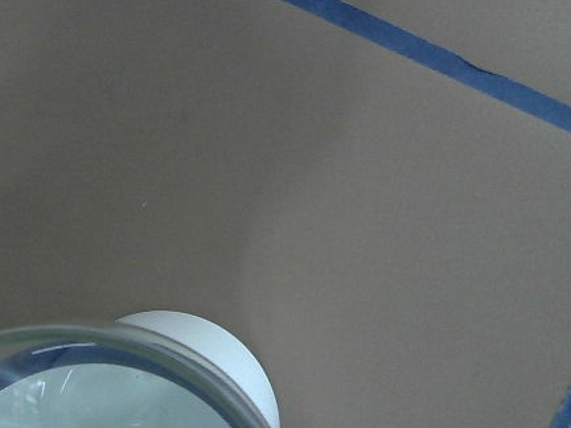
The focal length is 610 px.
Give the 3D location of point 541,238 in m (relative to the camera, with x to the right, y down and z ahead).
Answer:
(0.105, 0.010, 0.257)

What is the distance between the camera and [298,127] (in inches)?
10.09

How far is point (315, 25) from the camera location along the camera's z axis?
0.835 ft

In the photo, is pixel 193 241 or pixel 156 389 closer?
pixel 156 389

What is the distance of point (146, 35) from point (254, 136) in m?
0.063

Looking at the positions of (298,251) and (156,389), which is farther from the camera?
(298,251)

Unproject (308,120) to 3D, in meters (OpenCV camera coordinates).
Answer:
(0.010, -0.039, 0.256)

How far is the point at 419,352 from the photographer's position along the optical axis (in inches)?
10.24

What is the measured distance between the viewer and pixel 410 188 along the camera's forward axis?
0.257m

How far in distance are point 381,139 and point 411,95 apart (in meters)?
0.022

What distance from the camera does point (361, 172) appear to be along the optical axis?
0.843ft

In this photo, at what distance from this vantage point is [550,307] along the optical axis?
0.849 feet

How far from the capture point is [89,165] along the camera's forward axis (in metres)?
0.258

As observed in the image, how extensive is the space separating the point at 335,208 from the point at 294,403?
0.085 metres

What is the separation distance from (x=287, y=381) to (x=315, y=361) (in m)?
0.015

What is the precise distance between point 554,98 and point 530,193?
0.130ft

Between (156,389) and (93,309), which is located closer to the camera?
(156,389)

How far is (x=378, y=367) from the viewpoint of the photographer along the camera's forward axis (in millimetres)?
260

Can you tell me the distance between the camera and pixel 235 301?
26.0 cm

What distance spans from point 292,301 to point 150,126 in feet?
0.314

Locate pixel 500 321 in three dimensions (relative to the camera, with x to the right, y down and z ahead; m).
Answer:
(0.088, 0.044, 0.259)
